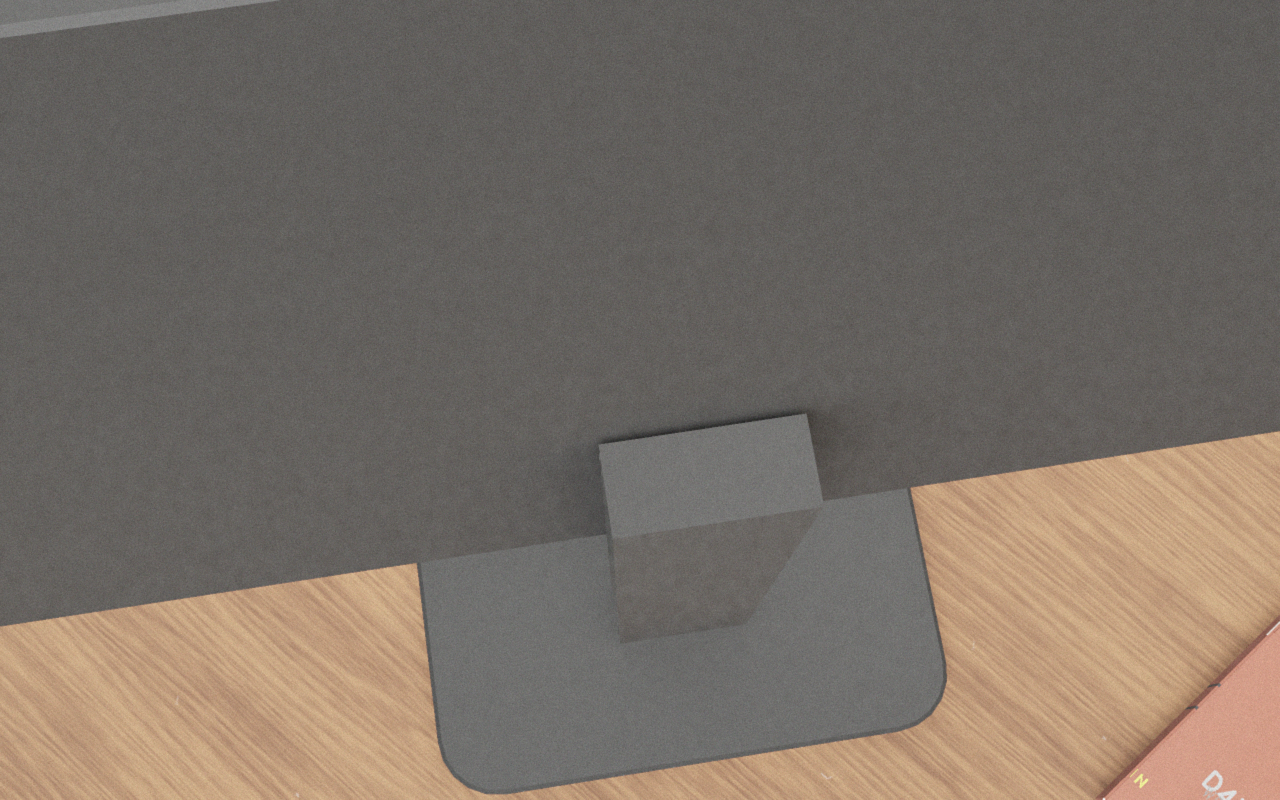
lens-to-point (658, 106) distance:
0.207 metres
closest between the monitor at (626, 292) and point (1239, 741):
the monitor at (626, 292)
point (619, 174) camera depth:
0.227 metres
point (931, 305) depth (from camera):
0.320 metres
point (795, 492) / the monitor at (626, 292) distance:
0.123 metres
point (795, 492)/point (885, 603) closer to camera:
point (795, 492)
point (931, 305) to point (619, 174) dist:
0.114 metres
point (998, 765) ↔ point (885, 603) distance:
0.083 metres
